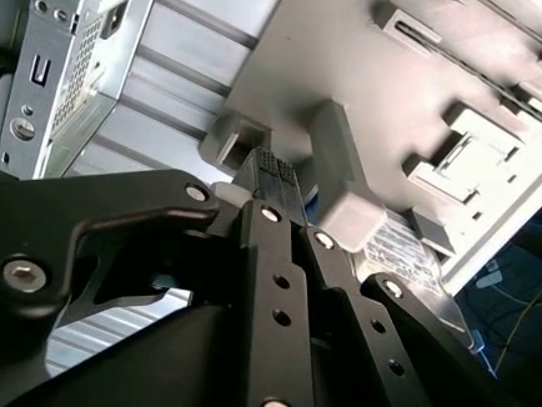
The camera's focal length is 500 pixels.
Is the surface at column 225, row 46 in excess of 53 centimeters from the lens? no
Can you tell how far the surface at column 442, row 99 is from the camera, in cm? 35.9 centimeters
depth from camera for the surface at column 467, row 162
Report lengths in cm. 37.1 centimeters
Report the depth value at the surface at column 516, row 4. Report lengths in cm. 32.4 centimeters
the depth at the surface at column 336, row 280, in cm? 11.3 centimeters
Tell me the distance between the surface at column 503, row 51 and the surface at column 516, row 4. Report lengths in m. 0.030 meters
